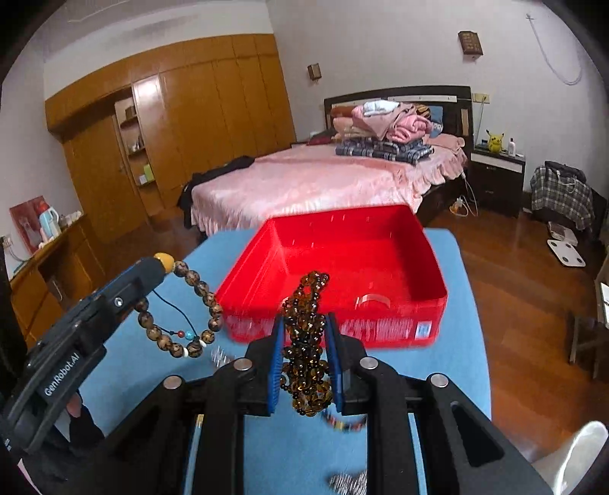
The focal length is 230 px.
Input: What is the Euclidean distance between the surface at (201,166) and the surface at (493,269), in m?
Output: roughly 3.333 m
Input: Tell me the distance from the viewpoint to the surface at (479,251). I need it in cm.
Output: I'd estimate 107.1 cm.
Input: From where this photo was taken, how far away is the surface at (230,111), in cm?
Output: Roughly 272.8 cm from the viewpoint.
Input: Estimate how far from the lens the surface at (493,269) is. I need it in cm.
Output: Approximately 93.0 cm.
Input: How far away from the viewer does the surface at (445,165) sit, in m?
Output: That's 1.355 m.
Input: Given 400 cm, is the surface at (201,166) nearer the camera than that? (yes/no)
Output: yes
